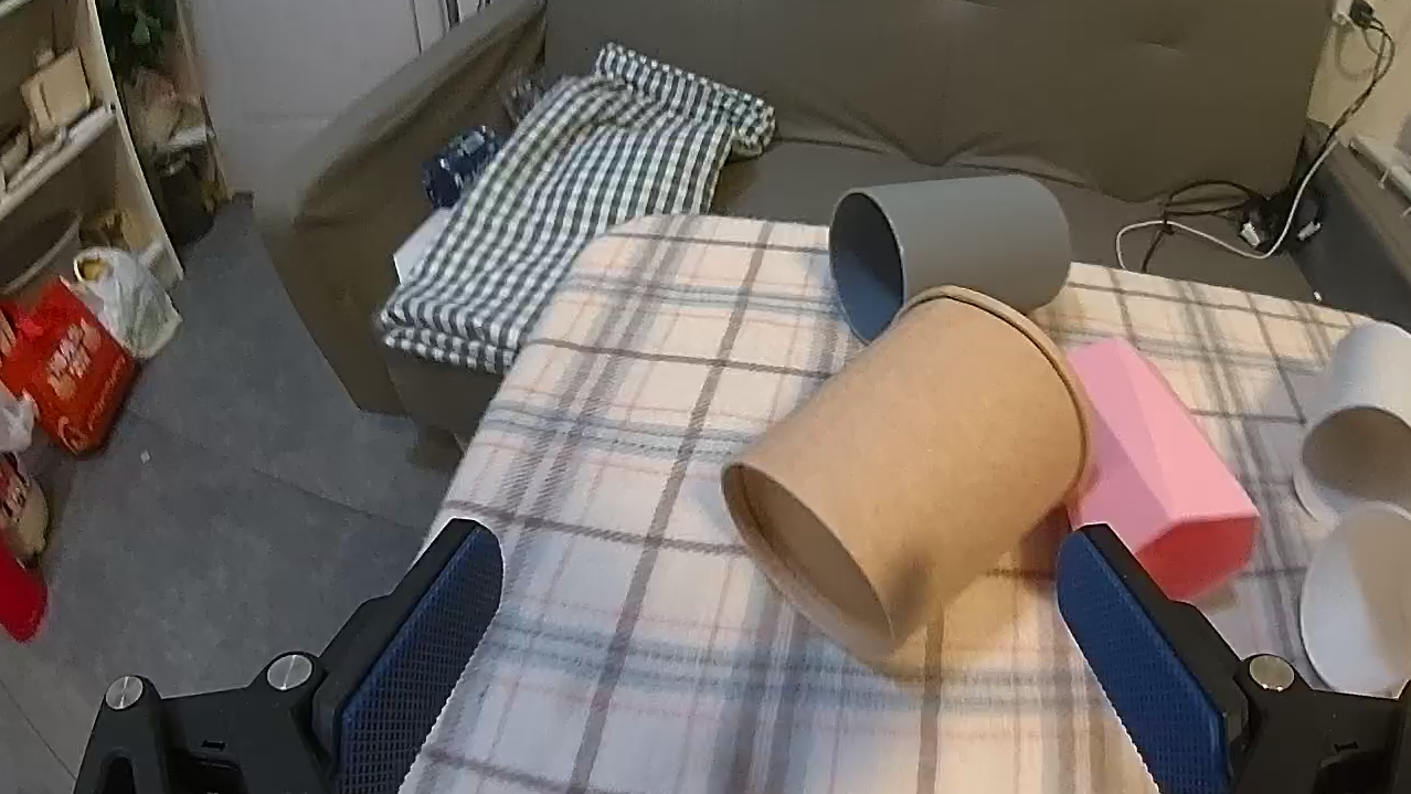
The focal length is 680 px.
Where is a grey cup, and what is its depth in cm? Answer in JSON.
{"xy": [957, 254], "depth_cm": 27.4}
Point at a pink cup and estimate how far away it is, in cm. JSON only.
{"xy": [1156, 464], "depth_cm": 18.9}
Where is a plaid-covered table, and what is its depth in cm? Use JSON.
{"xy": [692, 740], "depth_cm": 17.4}
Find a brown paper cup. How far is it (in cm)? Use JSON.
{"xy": [913, 464], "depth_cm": 16.7}
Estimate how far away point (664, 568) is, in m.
0.22
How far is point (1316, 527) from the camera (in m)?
0.23
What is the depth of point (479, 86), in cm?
81.9
